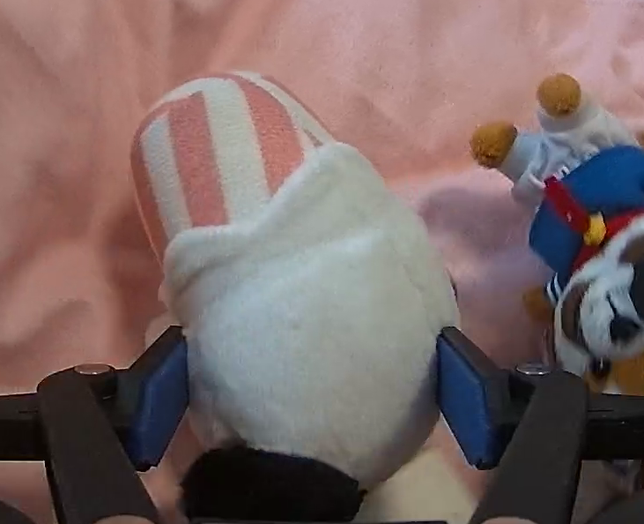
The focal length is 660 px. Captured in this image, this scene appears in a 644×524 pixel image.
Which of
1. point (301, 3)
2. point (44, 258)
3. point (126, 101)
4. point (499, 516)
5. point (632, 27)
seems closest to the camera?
point (499, 516)

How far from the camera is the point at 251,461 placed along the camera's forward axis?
131 mm

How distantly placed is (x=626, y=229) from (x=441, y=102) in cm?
11.4

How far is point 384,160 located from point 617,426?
17.5 centimetres

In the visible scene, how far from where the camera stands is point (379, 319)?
0.443 ft

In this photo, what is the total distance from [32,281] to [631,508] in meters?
0.16

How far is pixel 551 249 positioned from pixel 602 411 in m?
0.11

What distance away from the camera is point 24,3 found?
0.17m

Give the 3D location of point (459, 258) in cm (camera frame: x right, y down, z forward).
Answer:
(5.0, -0.1, 23.7)

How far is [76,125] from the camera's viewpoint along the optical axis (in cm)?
18.4

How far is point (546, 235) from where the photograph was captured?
0.20 metres

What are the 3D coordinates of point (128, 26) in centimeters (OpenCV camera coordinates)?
(-6.8, -8.1, 21.3)

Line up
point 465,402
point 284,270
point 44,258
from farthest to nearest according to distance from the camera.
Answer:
point 44,258 > point 284,270 > point 465,402

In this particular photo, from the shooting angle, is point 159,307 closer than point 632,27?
Yes

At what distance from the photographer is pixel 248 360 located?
0.438 ft

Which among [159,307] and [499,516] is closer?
[499,516]

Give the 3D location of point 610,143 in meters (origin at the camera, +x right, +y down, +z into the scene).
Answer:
(0.092, -0.036, 0.192)

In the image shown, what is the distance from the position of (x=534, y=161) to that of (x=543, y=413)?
0.437ft

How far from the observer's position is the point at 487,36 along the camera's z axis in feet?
0.95

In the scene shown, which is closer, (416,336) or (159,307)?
(416,336)

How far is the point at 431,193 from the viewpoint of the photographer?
0.25 meters

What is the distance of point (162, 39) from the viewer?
22.3 centimetres

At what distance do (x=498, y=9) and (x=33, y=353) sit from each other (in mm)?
266
